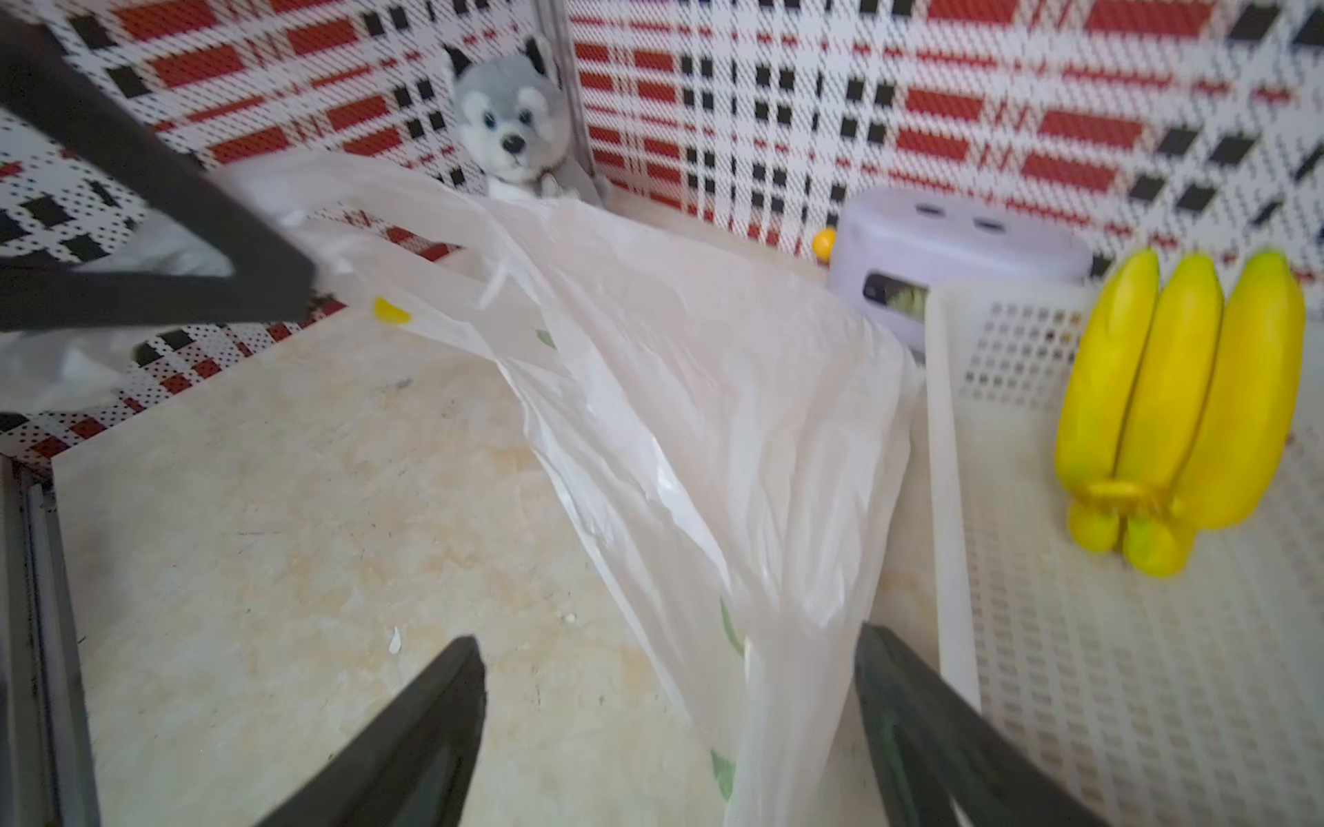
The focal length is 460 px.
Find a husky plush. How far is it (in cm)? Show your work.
Pixel: (512, 107)
Opposite edges: (465, 149), (568, 108)
Size in the image = √((568 - 465)² + (149 - 108)²) = 111 px
True size ≈ 11.5 cm
Depth = focal length × true size / size in the image = 460 × 11.5 / 111 = 47.7 cm
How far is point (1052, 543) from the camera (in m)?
0.33
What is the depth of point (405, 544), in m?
0.36
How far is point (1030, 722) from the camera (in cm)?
26.0
